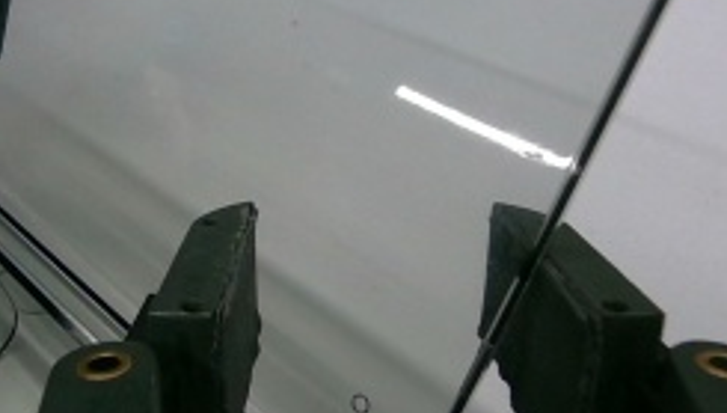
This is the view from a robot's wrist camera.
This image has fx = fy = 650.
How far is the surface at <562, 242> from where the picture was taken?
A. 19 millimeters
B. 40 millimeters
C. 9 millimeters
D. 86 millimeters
D
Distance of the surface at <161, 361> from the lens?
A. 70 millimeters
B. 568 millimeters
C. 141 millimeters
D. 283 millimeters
A
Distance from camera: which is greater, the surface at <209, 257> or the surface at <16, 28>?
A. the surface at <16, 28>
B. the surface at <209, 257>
A
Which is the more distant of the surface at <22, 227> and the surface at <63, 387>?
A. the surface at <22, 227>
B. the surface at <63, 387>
A
